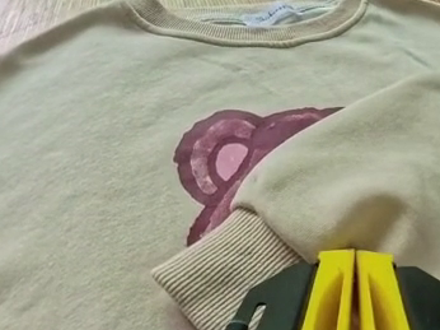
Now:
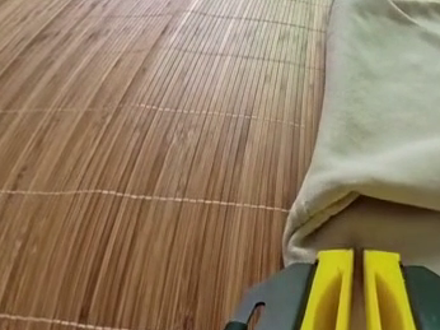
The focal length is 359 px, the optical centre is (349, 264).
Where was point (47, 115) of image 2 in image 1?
out of view
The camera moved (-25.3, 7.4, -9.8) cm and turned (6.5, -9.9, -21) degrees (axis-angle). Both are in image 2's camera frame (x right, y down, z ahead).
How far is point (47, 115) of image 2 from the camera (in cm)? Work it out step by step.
Same point in image 1: out of view, so can't triangulate
Depth by eye ≈ 17.4 cm
